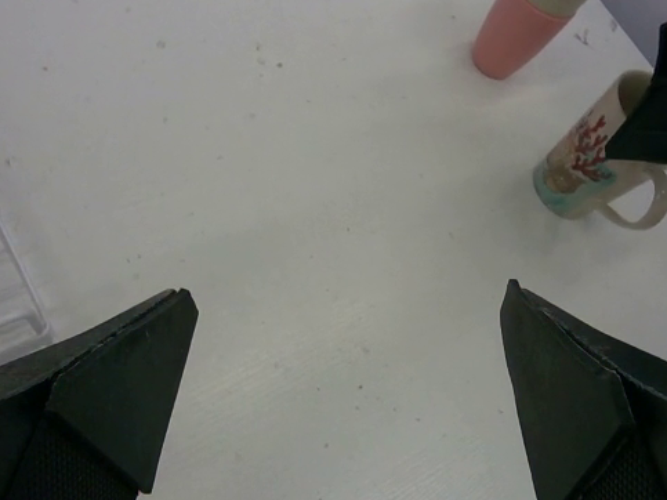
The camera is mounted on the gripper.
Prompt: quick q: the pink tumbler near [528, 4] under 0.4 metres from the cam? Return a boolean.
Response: false

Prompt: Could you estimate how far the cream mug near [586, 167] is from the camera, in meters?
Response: Around 0.483 metres.

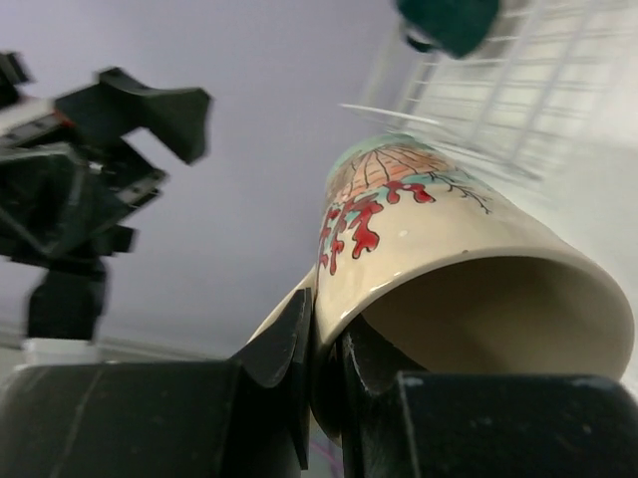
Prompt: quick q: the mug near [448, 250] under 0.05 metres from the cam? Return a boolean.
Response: false

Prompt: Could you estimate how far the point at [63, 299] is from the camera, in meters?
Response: Around 0.346 metres.

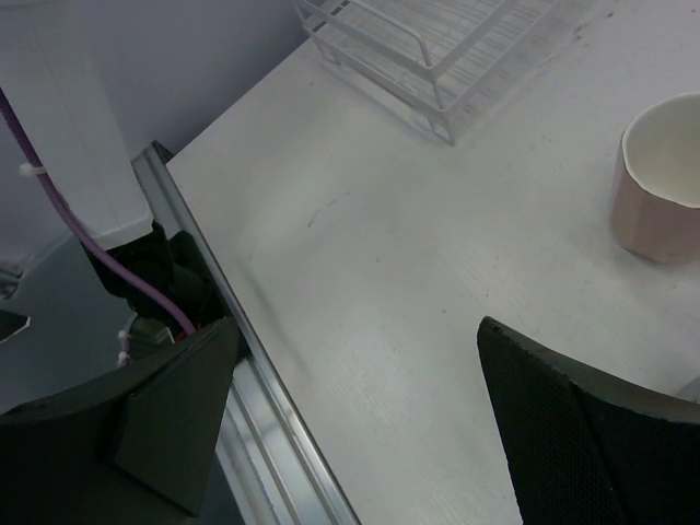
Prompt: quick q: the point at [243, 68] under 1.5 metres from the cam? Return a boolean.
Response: true

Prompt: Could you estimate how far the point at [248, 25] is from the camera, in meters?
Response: Around 0.594 metres.

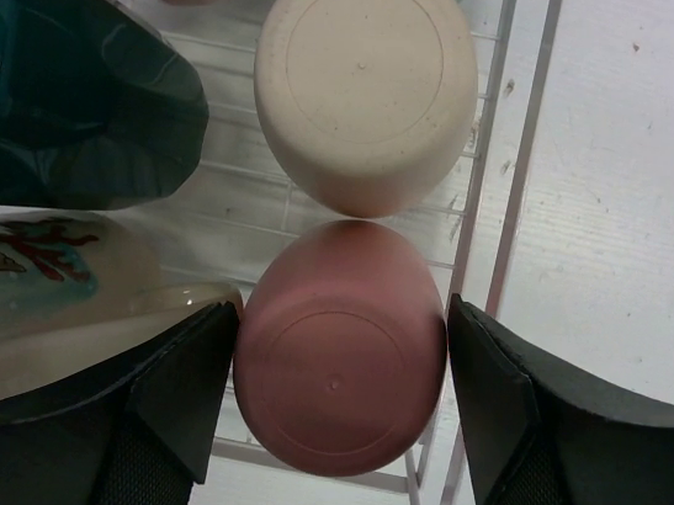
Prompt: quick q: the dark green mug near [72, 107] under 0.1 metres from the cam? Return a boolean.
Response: false

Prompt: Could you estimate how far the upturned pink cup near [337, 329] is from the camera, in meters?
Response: Around 0.115 metres.

